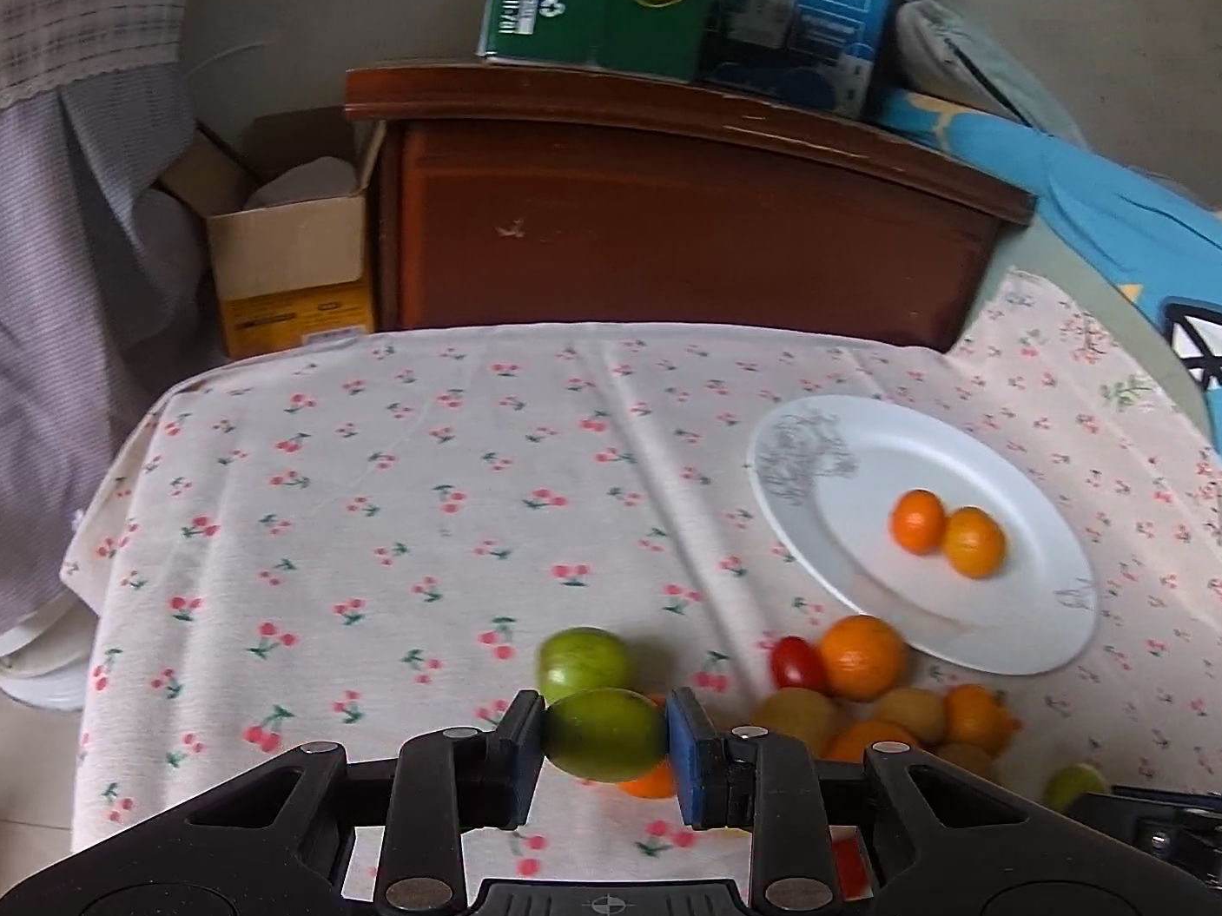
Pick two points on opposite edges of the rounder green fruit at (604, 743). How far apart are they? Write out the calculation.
Physical size ≈ 2.2 cm
Endpoints: (604, 688), (604, 781)
Size in pixels = 781 - 688 = 93 px
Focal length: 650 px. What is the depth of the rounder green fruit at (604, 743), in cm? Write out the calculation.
Distance from the camera = focal length * physical size / size in pixels = 650 * 2.2 / 93 = 15.4 cm
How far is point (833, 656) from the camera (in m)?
0.222
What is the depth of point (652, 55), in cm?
27.3
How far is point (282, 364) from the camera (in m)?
0.333
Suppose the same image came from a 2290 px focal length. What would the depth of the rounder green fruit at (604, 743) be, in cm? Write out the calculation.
Distance from the camera = focal length * physical size / size in pixels = 2290 * 2.2 / 93 = 54.2 cm
